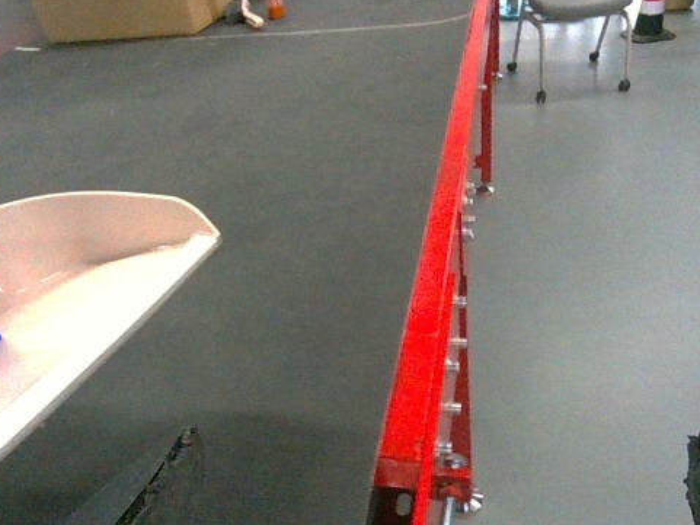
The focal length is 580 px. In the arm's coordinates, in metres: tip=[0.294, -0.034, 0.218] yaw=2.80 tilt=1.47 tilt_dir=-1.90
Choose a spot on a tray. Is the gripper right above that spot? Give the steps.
Tray: at (70, 285)
Where the gripper would land: below the picture
Error right in the picture ~ -0.234 m
Error up in the picture ~ 0.245 m
Picture right, in the arm's axes = (cos(yaw), sin(yaw)) = (cos(2.80), sin(2.80)) = (-0.942, 0.335)
Picture up, in the arm's axes = (-sin(yaw), cos(yaw)) = (-0.335, -0.942)
Move = error right * picture right + error up * picture up = -0.234 * (-0.942, 0.335) + 0.245 * (-0.335, -0.942) = (0.138, -0.309) m
Target = tip + move = (0.294, -0.034) + (0.138, -0.309) = (0.432, -0.343) m
Distance to move = sqrt(0.138**2 + (-0.309)**2) = 0.338 m
Lined up (within 0.02 m)? 0.338 >= 0.02, so no
